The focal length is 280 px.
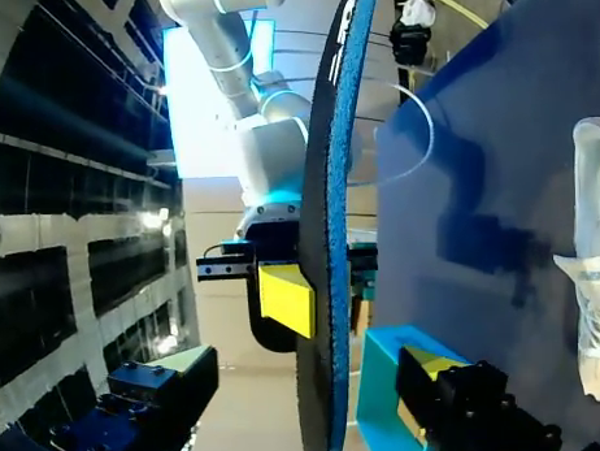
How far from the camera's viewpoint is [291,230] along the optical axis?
0.211 m

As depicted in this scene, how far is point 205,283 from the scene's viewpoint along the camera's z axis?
2.309 meters

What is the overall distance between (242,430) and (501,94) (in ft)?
8.822

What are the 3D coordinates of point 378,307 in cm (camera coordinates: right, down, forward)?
(28.0, 28.9, 92.0)

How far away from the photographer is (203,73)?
52.45 inches

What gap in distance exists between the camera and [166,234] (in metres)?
6.448

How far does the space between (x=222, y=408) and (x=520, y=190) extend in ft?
8.977

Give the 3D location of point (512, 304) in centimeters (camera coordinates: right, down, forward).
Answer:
(33.8, 11.9, 32.8)

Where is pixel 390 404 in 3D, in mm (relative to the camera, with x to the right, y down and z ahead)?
(266, 525, 654)

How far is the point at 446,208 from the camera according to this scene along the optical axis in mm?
548

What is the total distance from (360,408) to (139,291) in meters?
6.093

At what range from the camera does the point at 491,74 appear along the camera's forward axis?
13.98 inches

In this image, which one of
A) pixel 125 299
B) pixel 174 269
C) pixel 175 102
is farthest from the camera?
pixel 174 269

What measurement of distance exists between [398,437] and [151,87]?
23.084 ft

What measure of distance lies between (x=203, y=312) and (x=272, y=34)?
7.544 feet

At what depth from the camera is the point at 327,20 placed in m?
1.960

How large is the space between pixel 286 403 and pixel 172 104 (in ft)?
8.546

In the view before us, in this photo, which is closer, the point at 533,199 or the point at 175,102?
the point at 533,199

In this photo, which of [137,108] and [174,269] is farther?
[174,269]

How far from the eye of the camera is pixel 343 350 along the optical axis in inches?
2.80

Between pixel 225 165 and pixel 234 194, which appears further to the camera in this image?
pixel 234 194

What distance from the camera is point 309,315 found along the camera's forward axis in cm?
10.1

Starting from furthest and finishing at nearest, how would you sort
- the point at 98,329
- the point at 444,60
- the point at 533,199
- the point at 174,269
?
the point at 174,269, the point at 98,329, the point at 444,60, the point at 533,199
